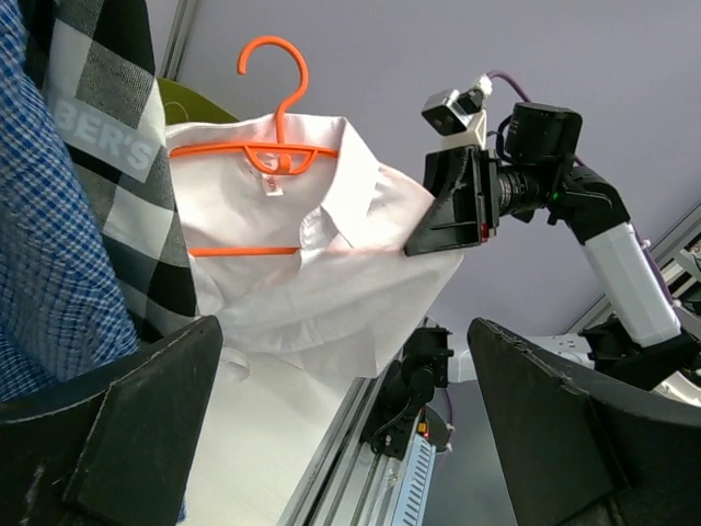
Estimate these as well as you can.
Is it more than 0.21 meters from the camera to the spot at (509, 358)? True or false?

False

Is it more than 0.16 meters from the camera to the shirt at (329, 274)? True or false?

True

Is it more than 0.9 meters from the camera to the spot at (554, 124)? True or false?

False

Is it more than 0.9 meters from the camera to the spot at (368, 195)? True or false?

False

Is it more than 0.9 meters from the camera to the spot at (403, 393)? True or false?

False

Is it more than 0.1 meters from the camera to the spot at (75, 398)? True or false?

False

